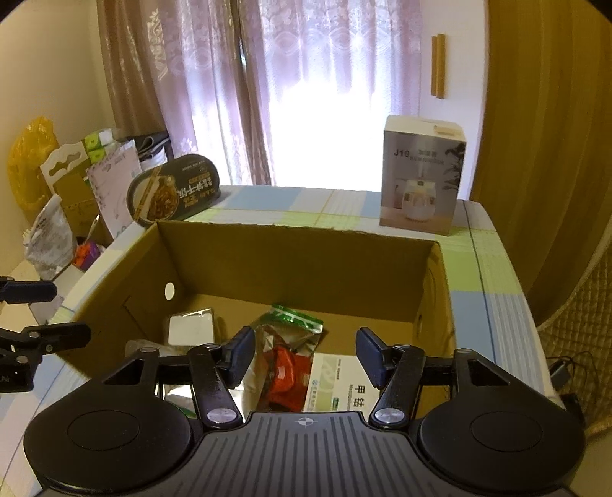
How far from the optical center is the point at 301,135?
1.341 metres

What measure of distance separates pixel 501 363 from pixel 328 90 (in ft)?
4.313

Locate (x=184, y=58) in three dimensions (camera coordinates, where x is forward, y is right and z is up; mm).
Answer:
(1121, -634, 1068)

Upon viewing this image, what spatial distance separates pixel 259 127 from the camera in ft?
4.304

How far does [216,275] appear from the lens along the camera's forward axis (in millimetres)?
364

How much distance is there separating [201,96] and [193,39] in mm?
337

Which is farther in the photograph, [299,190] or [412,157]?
[299,190]

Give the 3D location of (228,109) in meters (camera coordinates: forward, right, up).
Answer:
(1.278, -0.394, 0.779)

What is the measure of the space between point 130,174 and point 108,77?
0.841 metres

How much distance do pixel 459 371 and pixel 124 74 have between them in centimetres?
200.7

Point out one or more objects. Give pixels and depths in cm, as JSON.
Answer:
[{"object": "open cardboard box", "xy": [298, 233], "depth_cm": 29.1}, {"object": "red packet", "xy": [285, 377], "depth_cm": 26.5}, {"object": "humidifier carton", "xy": [421, 176], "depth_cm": 42.2}, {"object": "white-green medicine box", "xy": [337, 382], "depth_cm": 26.3}, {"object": "black oval noodle tray", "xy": [176, 191], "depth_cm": 54.7}]

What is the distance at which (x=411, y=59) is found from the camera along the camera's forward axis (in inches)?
39.56

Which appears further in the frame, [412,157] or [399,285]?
[412,157]

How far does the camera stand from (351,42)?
1.014m

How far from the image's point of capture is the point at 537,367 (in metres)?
0.257

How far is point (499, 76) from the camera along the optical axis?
0.379 m

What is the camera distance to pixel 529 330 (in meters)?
0.302

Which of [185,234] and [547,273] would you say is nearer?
[185,234]
